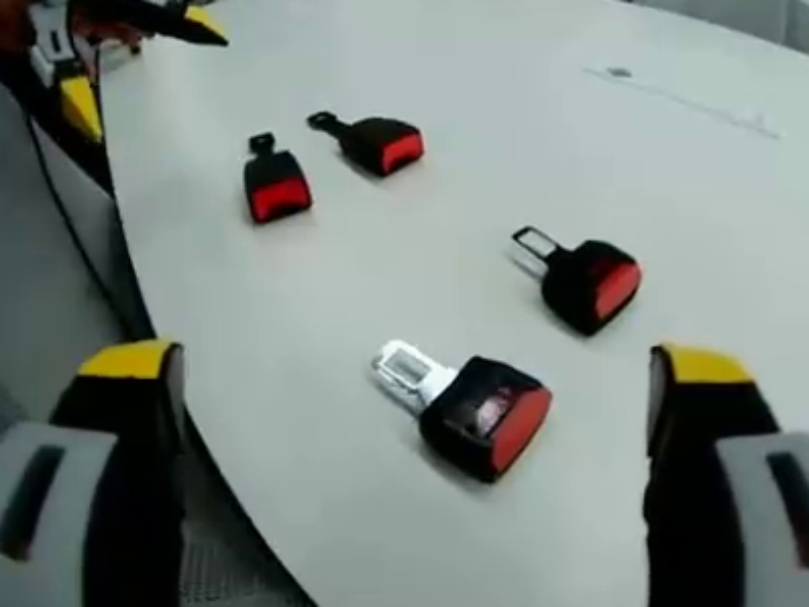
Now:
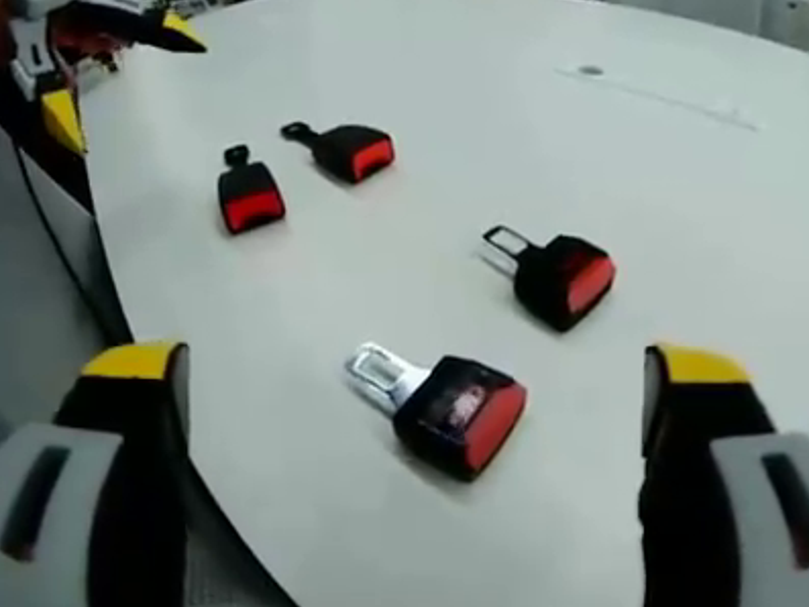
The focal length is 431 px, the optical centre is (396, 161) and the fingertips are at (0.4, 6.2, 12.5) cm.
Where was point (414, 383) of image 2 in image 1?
[441, 383]
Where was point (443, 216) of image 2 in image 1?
[471, 214]
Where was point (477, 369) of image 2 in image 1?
[505, 371]
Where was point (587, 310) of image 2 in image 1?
[613, 315]
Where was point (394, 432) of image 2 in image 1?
[419, 432]
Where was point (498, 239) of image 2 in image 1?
[527, 240]
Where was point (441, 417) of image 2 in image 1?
[467, 418]
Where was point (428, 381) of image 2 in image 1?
[456, 382]
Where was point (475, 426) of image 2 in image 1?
[501, 428]
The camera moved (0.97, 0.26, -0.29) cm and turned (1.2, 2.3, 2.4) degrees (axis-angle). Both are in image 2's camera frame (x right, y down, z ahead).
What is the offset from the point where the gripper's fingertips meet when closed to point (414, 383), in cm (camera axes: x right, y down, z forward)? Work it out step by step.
In image 1: (441, 383)
Lens distortion: too large to triangulate
Estimated depth ~ 19.7 cm
Right of the camera ~ 0.9 cm
Down from the camera ~ 11.2 cm
Offset = (right, down, depth) - fingertips = (0.9, 11.2, 19.7) - (0.4, 6.2, 12.5) = (0.5, 5.0, 7.2) cm
Between the fingers? no
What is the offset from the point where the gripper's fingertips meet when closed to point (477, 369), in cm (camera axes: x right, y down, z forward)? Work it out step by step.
In image 1: (505, 371)
Lens distortion: too large to triangulate
Estimated depth ~ 17.7 cm
Right of the camera ~ 3.7 cm
Down from the camera ~ 9.4 cm
Offset = (right, down, depth) - fingertips = (3.7, 9.4, 17.7) - (0.4, 6.2, 12.5) = (3.3, 3.2, 5.2) cm
Between the fingers? no
